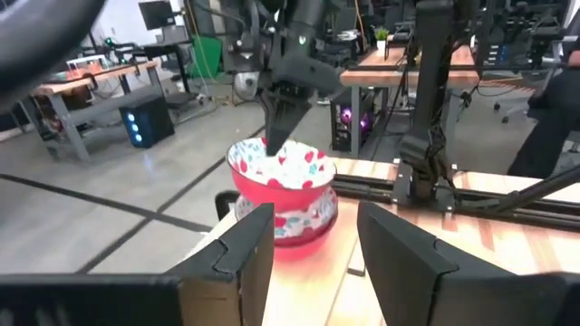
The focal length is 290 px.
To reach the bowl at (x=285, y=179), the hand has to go left.
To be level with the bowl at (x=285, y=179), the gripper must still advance 24.1 centimeters.
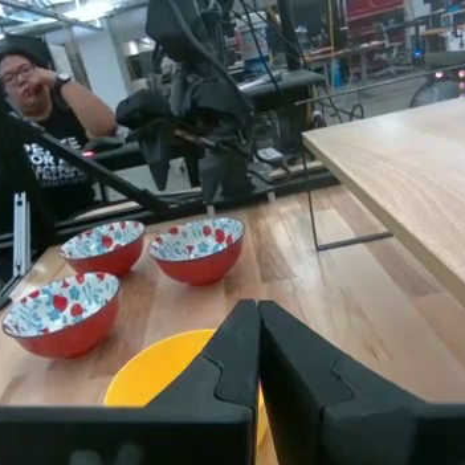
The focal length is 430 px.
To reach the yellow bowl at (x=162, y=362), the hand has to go left.
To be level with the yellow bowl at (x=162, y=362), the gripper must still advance 18.9 centimeters.
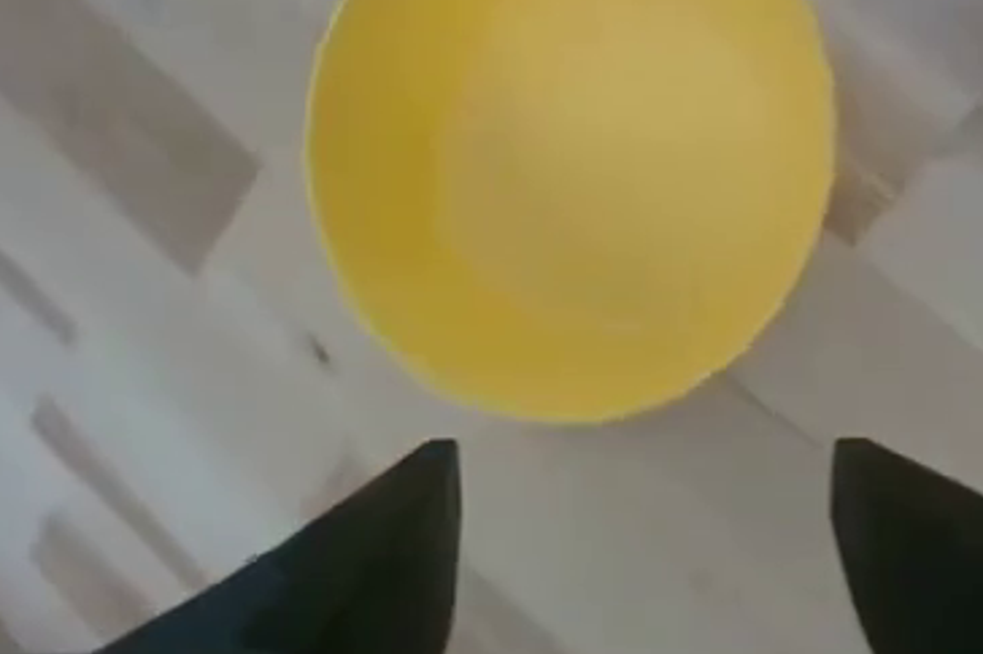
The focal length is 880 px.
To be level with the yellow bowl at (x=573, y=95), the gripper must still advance 13.8 centimeters.
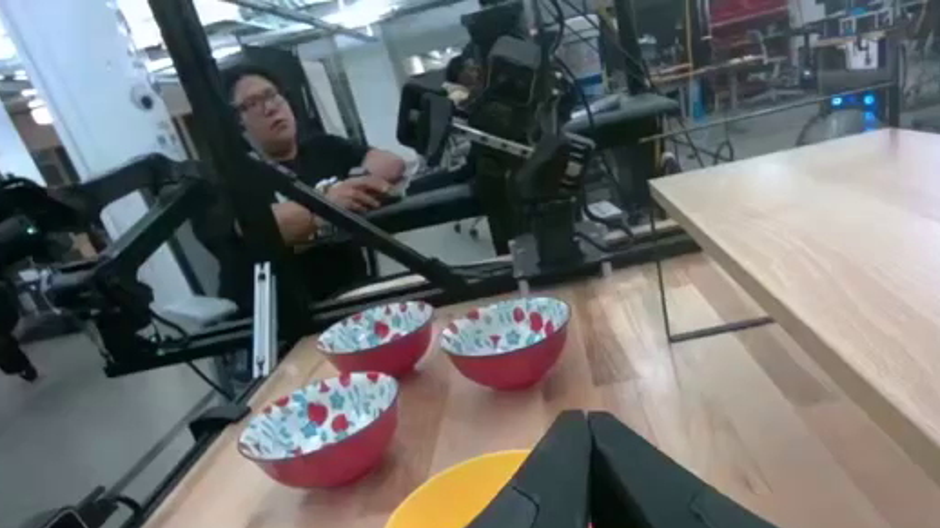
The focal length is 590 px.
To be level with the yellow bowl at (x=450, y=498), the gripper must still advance 18.7 centimeters.
